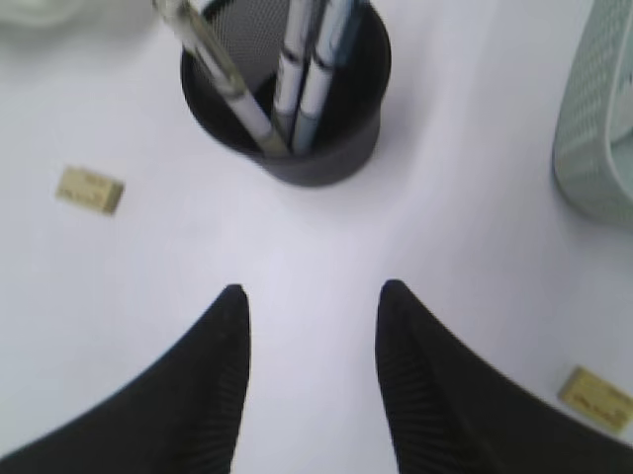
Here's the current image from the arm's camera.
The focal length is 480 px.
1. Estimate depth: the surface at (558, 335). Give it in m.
Close to 0.256 m.
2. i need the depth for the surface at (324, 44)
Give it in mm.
About 204 mm from the camera.
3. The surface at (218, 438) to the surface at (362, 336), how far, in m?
About 0.183 m apart.
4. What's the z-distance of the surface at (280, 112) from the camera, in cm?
That's 24.0 cm.
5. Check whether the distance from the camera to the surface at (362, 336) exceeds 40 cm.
no
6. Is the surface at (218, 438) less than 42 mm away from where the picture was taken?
no
